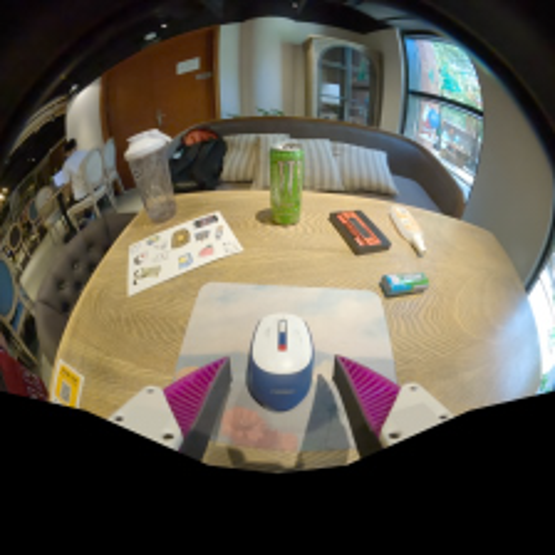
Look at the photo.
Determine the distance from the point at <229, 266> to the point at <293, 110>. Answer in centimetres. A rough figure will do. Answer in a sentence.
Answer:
It's about 274 cm.
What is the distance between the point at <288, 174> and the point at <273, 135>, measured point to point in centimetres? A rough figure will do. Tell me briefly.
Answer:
About 108 cm apart.
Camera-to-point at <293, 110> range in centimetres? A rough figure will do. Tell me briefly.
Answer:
Somewhere near 211 cm.
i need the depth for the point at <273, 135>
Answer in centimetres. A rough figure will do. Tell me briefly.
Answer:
About 114 cm.
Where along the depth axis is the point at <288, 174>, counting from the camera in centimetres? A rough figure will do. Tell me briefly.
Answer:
33 cm from the camera.
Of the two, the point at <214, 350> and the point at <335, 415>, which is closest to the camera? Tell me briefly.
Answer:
the point at <335, 415>
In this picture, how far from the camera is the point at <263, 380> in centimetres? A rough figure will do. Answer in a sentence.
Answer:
It's about 18 cm away.
